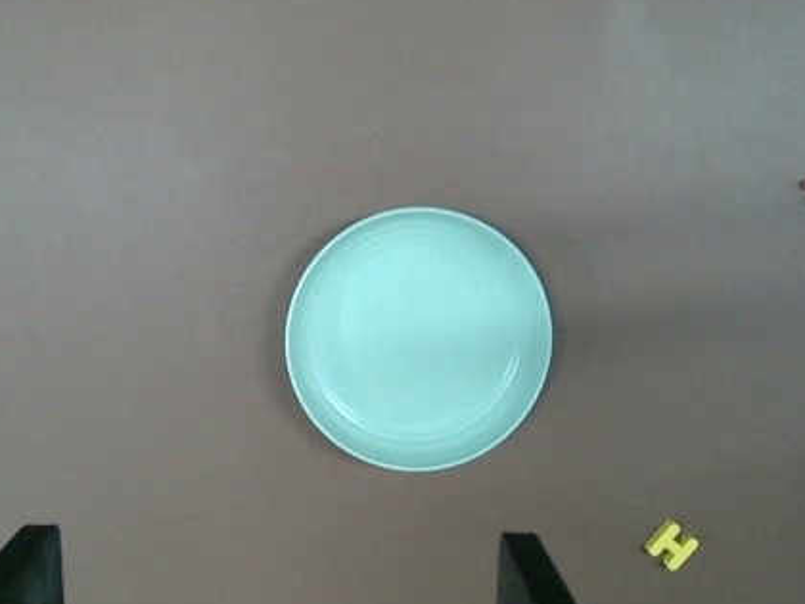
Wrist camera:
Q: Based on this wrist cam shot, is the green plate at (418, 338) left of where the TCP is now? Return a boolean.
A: False
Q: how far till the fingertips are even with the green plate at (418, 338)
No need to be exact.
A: ~41 cm.
